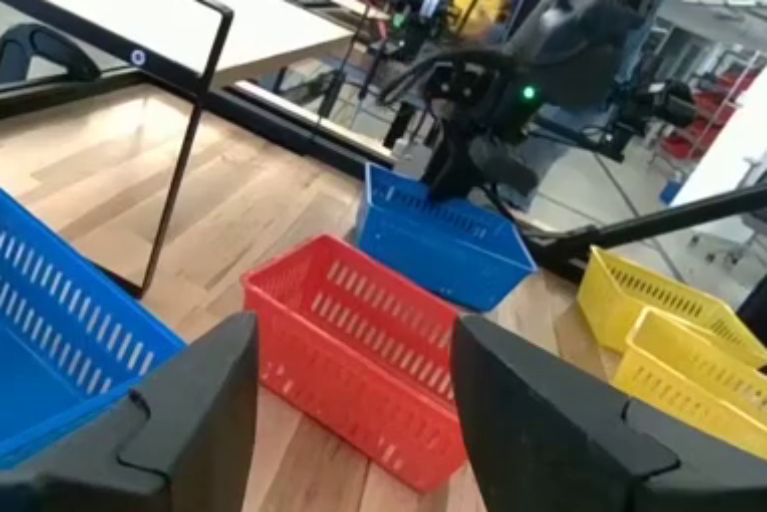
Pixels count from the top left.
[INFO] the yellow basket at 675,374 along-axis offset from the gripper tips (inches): 12.1
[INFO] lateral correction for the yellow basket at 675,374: right
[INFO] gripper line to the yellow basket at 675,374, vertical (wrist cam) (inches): 7.9 down
